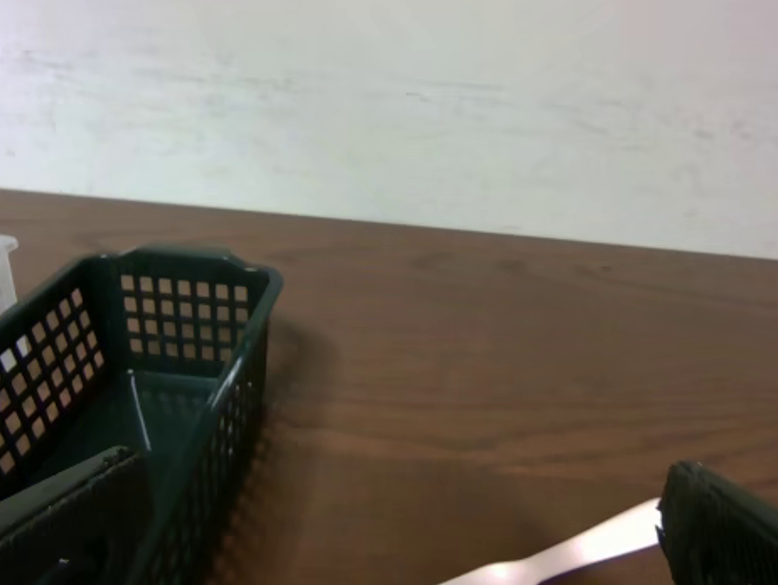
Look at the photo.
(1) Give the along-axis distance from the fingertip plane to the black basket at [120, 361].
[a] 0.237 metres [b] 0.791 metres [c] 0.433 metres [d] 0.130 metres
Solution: a
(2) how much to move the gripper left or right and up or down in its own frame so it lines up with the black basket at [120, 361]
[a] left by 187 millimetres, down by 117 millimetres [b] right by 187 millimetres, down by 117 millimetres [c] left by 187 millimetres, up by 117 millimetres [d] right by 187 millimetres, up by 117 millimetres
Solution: a
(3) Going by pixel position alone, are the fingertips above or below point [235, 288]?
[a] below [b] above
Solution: a
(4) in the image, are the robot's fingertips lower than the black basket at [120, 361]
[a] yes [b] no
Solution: a
